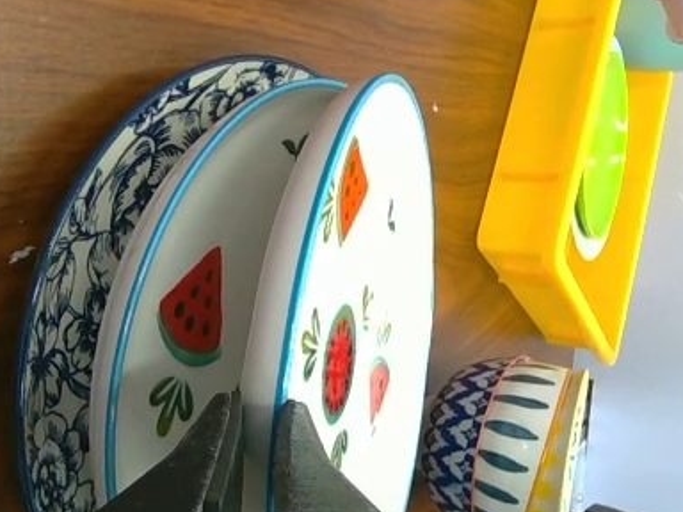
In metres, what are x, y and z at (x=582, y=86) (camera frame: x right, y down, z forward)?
(0.159, -0.112, 0.477)

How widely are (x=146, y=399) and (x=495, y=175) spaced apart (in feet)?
1.206

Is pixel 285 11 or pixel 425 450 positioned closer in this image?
pixel 285 11

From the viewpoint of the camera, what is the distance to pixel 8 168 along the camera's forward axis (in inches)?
7.46

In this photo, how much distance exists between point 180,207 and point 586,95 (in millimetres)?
368

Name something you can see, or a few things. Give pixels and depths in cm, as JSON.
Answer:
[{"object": "blue-patterned plate", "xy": [66, 310], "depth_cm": 17.9}, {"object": "patterned bowl", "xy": [502, 452], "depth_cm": 36.4}]

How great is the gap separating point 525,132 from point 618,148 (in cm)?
18.7

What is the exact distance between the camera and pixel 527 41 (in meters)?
0.525

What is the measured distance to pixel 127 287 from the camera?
0.552ft

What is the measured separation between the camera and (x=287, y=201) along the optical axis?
158 mm

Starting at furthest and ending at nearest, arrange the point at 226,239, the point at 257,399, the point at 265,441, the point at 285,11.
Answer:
the point at 285,11 > the point at 226,239 > the point at 257,399 > the point at 265,441

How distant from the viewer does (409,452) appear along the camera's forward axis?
319 mm

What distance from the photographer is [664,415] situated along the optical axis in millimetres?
772

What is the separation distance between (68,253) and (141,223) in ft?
0.072

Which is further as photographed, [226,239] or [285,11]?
[285,11]

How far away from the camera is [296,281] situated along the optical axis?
0.148 metres

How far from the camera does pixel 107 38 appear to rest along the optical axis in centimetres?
21.4

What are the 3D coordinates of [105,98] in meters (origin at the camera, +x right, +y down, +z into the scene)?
(-0.074, -0.049, 0.216)
